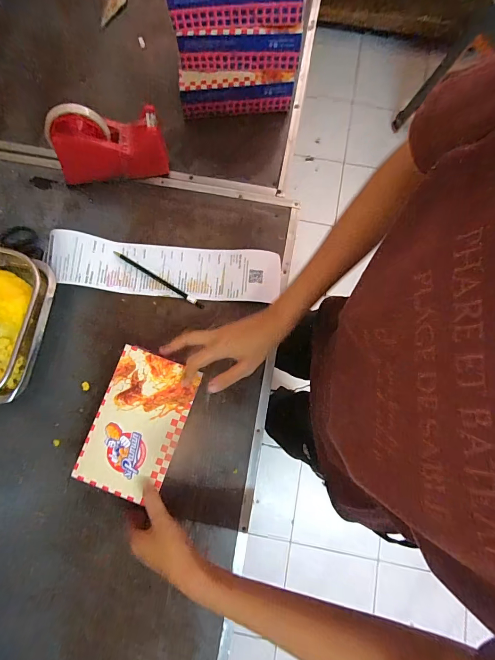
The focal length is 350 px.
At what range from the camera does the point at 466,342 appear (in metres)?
0.210

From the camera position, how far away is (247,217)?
0.546m

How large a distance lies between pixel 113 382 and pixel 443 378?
36.0cm

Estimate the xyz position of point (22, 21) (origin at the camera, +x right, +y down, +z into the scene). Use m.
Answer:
(-0.440, -0.595, 0.651)

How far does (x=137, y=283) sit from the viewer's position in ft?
1.679

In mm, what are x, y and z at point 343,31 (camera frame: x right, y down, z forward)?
(389, -1252, 1530)

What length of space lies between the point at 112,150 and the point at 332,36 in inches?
60.28

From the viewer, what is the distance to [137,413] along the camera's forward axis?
42.2 centimetres

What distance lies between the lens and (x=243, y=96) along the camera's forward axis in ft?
1.809

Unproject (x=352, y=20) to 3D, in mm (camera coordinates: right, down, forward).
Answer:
(418, -1274, 1506)

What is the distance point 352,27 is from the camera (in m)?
1.536

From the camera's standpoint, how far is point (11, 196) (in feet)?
1.753

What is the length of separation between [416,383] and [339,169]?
1.466 meters

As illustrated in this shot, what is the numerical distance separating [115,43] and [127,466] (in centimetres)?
72.8

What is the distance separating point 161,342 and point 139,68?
535 mm

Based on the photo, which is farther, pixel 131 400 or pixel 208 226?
pixel 208 226

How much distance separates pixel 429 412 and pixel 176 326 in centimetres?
37.5

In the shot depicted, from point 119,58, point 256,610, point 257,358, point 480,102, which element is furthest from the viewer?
point 119,58

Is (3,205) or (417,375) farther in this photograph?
(3,205)

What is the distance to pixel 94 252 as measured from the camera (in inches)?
19.70

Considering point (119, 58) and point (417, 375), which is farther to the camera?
point (119, 58)

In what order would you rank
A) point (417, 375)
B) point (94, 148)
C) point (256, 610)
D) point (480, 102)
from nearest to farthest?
point (417, 375), point (480, 102), point (256, 610), point (94, 148)

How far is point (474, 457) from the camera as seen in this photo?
0.642ft
